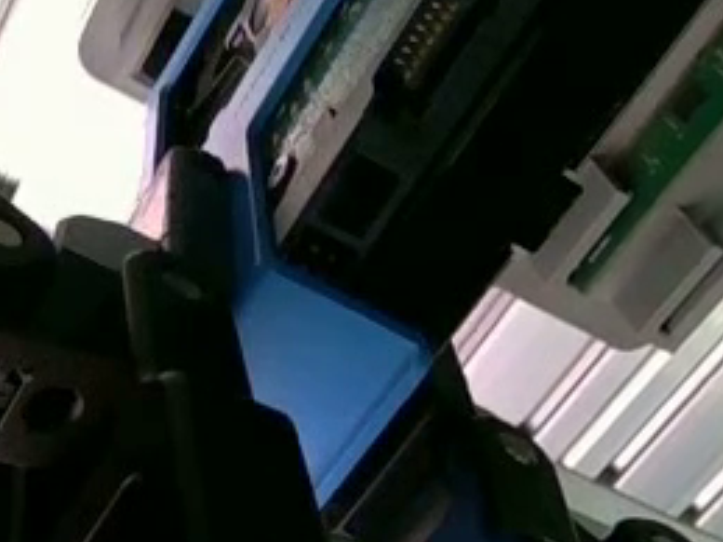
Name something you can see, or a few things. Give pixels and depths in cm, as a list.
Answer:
- blue rail (336, 370): 13.6 cm

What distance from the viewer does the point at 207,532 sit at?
0.08 m

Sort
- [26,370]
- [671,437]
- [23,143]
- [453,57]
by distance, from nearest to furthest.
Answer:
[26,370] < [453,57] < [23,143] < [671,437]

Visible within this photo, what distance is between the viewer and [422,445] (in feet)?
0.43

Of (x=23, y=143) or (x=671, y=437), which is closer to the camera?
(x=23, y=143)

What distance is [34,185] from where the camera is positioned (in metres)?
0.33

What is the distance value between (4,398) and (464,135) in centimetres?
5.8

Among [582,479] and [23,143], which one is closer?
[23,143]

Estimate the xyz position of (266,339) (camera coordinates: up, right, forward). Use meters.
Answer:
(-0.008, -0.012, 0.133)

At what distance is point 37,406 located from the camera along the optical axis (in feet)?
0.36

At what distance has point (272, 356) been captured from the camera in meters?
0.13

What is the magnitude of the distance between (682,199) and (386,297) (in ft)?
0.78

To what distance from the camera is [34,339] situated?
0.350 feet

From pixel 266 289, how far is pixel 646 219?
21.2cm

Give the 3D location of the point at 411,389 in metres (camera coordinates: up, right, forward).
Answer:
(-0.015, 0.006, 0.136)

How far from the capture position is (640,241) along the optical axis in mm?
355

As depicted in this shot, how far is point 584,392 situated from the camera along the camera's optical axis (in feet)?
1.29

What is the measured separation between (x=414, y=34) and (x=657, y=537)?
0.204ft
